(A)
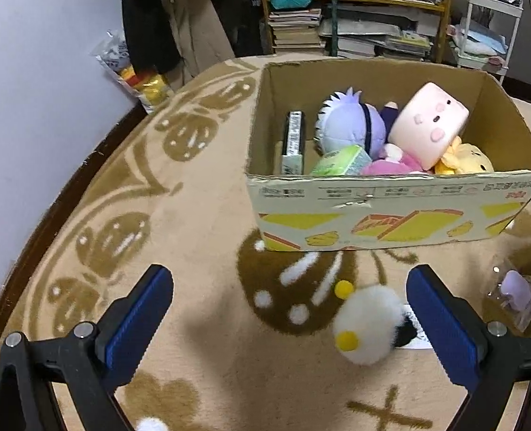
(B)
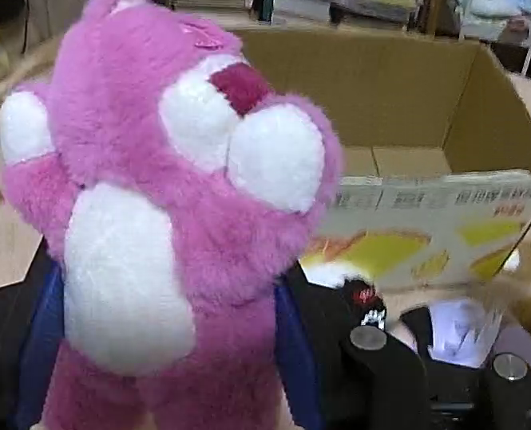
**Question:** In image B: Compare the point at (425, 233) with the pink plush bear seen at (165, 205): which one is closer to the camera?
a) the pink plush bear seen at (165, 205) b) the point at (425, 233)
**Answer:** a)

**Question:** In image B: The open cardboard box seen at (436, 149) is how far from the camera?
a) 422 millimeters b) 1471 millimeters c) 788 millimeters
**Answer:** a)

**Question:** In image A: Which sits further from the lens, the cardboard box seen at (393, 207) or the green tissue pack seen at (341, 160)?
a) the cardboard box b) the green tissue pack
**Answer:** b)

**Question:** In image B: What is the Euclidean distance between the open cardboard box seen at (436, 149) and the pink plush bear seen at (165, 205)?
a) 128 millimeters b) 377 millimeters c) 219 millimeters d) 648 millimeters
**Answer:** b)

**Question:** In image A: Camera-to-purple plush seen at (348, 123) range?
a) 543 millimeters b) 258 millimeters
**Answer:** b)

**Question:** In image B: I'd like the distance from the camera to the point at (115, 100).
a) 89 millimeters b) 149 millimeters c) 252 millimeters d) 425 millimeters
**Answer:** a)

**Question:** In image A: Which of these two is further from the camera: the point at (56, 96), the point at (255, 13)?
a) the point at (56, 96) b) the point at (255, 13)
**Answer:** b)

